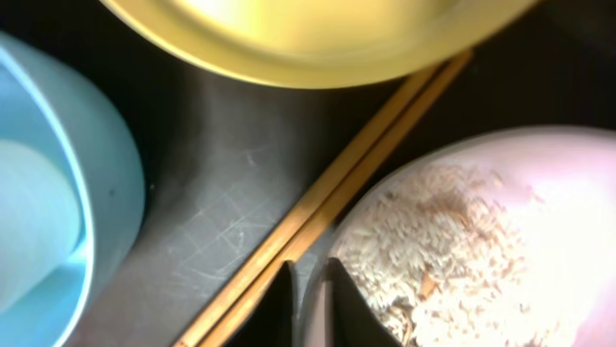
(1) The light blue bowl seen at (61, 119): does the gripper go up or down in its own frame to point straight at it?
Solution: Up.
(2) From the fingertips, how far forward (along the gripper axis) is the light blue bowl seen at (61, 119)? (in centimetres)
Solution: 0.8 cm.
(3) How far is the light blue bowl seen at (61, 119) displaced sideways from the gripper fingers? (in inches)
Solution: Left by 2.5 in.
